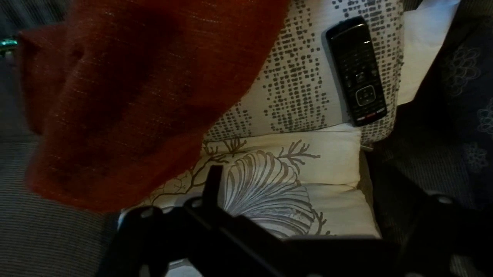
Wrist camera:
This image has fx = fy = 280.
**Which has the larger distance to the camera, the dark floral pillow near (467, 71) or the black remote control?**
the dark floral pillow

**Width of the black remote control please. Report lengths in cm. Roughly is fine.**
roughly 5 centimeters

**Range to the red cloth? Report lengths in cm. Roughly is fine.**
roughly 33 centimeters

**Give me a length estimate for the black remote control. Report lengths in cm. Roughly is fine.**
roughly 15 centimeters

